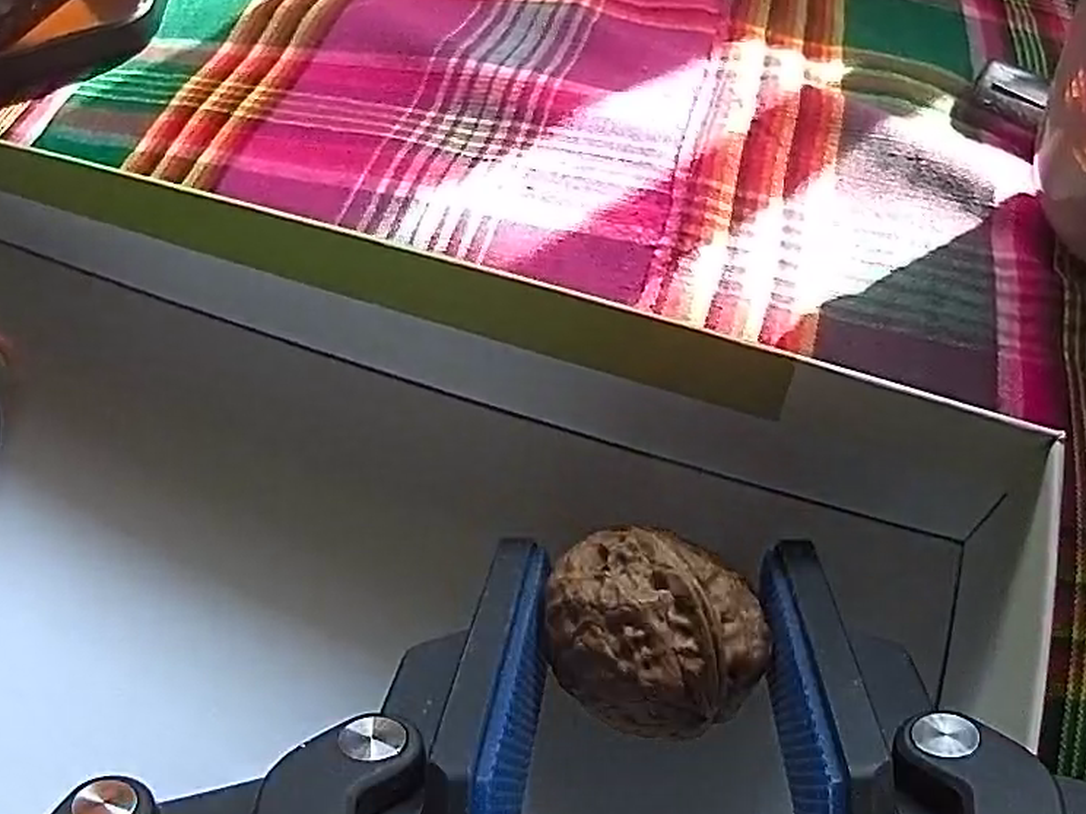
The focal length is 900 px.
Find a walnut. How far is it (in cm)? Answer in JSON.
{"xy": [648, 629], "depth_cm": 9.9}
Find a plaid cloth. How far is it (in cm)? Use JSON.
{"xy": [664, 70], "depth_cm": 20.8}
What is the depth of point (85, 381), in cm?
14.6
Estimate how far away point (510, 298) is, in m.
0.123
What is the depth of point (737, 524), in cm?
13.8
